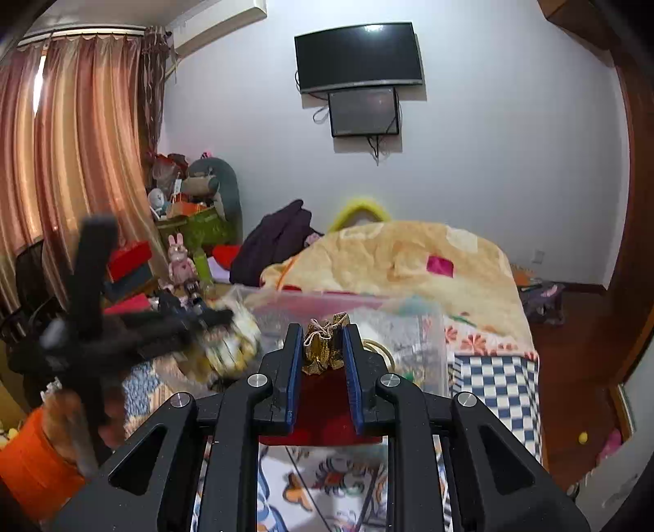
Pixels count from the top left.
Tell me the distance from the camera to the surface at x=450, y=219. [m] ~1.38 metres.
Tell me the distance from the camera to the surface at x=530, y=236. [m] ~1.22 metres.
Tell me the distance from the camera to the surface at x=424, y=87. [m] ~1.07 metres.
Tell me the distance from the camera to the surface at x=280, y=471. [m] ~0.17 metres.
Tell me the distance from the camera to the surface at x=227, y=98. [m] ~1.44 metres.
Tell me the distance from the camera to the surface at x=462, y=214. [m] ~1.34 metres.
